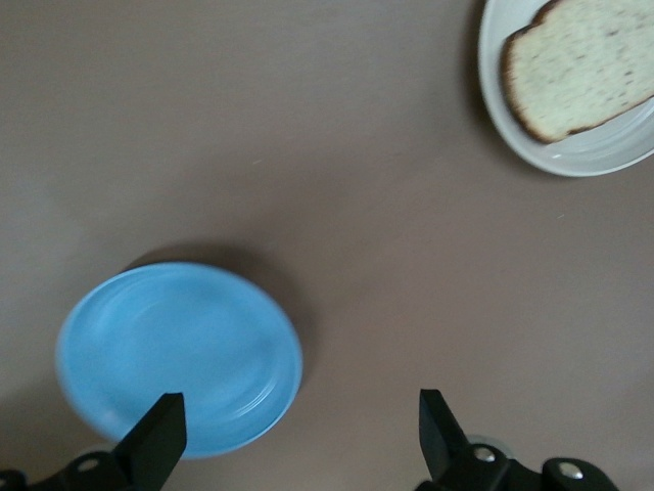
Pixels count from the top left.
Estimate the distance that separates the beige plate near [572, 155] and the spot at pixel [519, 273].
Answer:
11.3 cm
Estimate the distance that separates the spot at pixel [432, 161] and the blue plate near [179, 353].
Answer:
27.6 cm
Estimate the distance that separates the spot at pixel [548, 191] and the spot at pixel [169, 122].
Answer:
32.0 cm
Estimate the distance that separates the spot at pixel [86, 256] and the spot at pixel [117, 65].
Answer:
15.0 cm
How far off is the beige plate near [572, 155] from whoever took this picture?
Answer:
32.2 cm
Okay, the blue plate near [179, 353] versus the spot at pixel [169, 122]: which one's closer to the camera?
Answer:
the spot at pixel [169, 122]
What's the distance to the spot at pixel [371, 175] from the camera position?
Answer:
32.5 cm
